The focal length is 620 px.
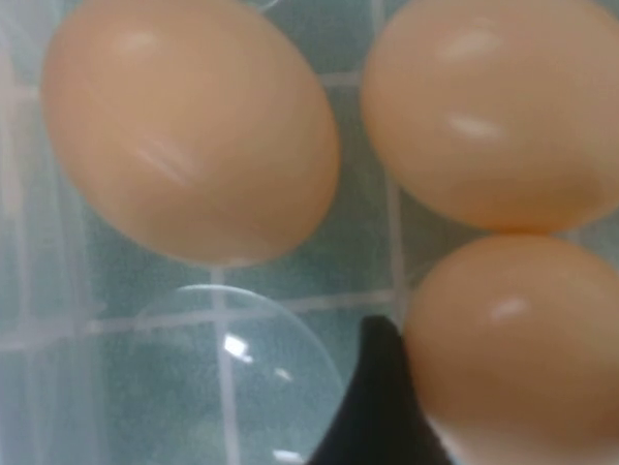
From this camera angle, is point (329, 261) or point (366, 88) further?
point (329, 261)

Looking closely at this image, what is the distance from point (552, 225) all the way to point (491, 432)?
39 mm

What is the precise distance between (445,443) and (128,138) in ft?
0.243

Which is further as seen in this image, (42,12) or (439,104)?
(42,12)

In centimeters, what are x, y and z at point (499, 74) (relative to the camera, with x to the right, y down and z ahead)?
(3.2, -2.6, 10.6)

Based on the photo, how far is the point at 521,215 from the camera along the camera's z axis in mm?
115

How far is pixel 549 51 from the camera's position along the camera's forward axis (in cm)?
10.7

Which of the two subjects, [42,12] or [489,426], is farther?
[42,12]

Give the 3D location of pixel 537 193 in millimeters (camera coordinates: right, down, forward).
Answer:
(40, -7, 111)

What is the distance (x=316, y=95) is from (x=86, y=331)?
0.232 feet

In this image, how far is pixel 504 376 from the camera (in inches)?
4.02

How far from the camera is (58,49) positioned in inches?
4.01

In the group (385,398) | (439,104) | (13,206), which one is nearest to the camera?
(385,398)

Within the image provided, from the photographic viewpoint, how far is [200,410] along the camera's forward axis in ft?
0.448

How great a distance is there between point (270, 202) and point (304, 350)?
0.048 meters

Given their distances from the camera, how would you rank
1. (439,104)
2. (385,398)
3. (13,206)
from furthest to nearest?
(13,206) → (439,104) → (385,398)

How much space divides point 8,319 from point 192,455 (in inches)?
1.92

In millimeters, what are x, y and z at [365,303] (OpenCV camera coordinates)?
(13, 16, 143)

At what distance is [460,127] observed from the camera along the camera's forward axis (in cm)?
10.9

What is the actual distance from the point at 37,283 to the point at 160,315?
0.027 m

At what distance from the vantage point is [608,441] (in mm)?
103

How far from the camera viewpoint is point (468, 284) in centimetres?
10.7

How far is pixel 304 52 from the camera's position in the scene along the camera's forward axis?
0.143 m
